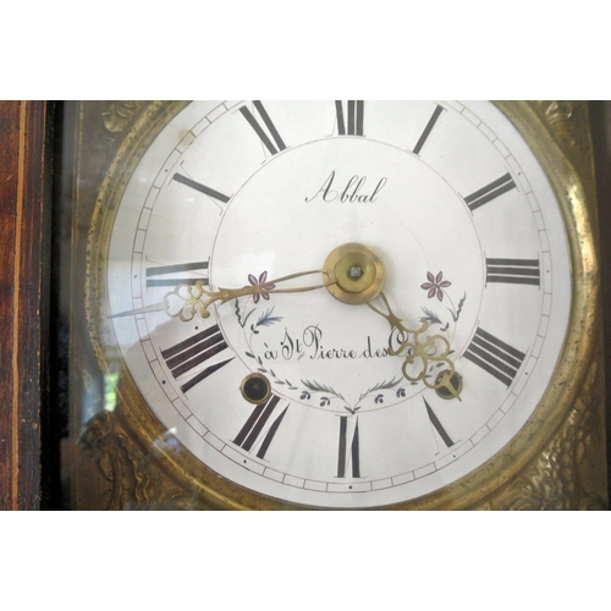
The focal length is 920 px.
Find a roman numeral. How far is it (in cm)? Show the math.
Pixel: (196, 356)
Edge pixels: (171, 373), (223, 337)
Size in pixels = sqrt((223 - 171)^2 + (373 - 337)^2) = 63 px
Physical size ≈ 3.1 cm
Depth = focal length * physical size / size in pixels = 920 * 3.1 / 63 = 45.3 cm
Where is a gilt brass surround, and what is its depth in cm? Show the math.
Pixel: (489, 483)
Edge pixels: (75, 351), (599, 347)
Size in pixels = sqrt((599 - 75)^2 + (351 - 347)^2) = 524 px
Physical size ≈ 26.3 cm
Depth = focal length * physical size / size in pixels = 920 * 26.3 / 524 = 46.2 cm
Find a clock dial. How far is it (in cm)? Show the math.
Pixel: (318, 320)
Edge pixels: (109, 276), (567, 306)
Size in pixels = sqrt((567 - 109)^2 + (306 - 276)^2) = 459 px
Physical size ≈ 22.9 cm
Depth = focal length * physical size / size in pixels = 920 * 22.9 / 459 = 45.9 cm
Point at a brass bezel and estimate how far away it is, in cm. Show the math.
Pixel: (471, 483)
Edge pixels: (93, 340), (595, 318)
Size in pixels = sqrt((595 - 93)^2 + (340 - 318)^2) = 502 px
Physical size ≈ 25.2 cm
Depth = focal length * physical size / size in pixels = 920 * 25.2 / 502 = 46.2 cm
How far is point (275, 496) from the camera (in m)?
0.460
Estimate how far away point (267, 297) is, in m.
0.460
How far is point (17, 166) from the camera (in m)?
0.444
